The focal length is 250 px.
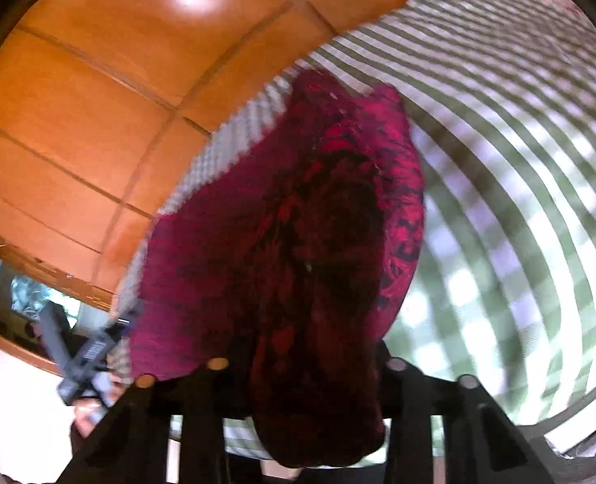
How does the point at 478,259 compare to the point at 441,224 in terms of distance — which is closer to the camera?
the point at 478,259

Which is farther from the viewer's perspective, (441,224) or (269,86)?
(269,86)

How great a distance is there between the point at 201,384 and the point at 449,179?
0.17m

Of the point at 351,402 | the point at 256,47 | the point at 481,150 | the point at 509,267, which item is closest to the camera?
the point at 351,402

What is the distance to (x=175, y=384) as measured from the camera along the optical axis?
0.217ft

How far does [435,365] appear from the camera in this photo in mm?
103

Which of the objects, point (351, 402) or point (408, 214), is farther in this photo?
point (408, 214)

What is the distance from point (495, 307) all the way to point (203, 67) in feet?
2.13

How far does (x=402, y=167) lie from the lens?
0.480 ft

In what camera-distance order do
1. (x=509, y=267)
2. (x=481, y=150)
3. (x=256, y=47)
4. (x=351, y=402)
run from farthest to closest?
(x=256, y=47) → (x=481, y=150) → (x=509, y=267) → (x=351, y=402)

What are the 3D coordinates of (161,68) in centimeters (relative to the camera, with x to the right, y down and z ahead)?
(-32.5, -42.1, 41.4)

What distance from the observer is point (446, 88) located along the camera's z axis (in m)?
0.16

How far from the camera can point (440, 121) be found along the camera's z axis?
14.7 centimetres

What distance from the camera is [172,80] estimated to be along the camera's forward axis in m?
0.45

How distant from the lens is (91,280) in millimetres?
1027

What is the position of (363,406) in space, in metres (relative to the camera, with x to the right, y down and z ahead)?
(0.021, 0.052, 0.064)

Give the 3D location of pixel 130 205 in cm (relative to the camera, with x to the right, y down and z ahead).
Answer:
(-58.9, -13.6, 72.1)

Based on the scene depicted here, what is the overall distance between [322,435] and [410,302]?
0.09m

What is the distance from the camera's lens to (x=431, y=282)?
4.72 inches

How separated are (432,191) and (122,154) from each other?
2.568ft

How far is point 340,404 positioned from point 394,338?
0.07 meters

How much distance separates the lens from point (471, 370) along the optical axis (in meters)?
0.09

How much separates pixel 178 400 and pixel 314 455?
49 mm
